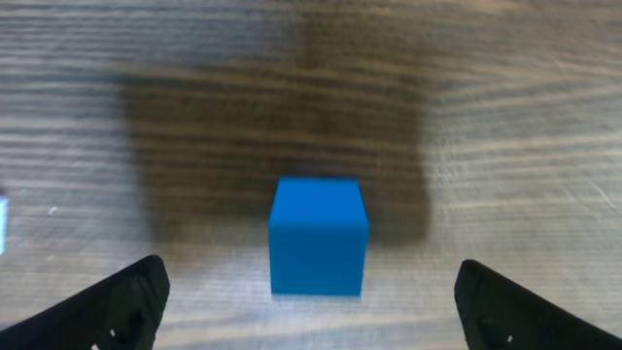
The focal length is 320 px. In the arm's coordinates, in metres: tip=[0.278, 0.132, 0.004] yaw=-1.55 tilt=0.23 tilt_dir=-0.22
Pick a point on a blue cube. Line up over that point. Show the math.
Blue cube: pixel (318, 233)
Going straight down, the gripper lands at: (312, 272)
Error right in the picture ≈ 0.001 m
Error up in the picture ≈ 0.020 m
Picture right, in the arm's axes = (cos(yaw), sin(yaw)) = (cos(-1.55), sin(-1.55)) = (0.021, -1.000)
Picture up, in the arm's axes = (-sin(yaw), cos(yaw)) = (1.000, 0.021)
Move = error right × picture right + error up × picture up = 0.001 × (0.021, -1.000) + 0.020 × (1.000, 0.021) = (0.020, -0.001) m
New position = tip + move = (0.278, 0.132) + (0.020, -0.001) = (0.298, 0.131) m
Distance to move = √(0.020² + (-0.001)²) = 0.02002 m
Lined up before moving (within 0.02 m)? 0.02002 ≥ 0.02, so no
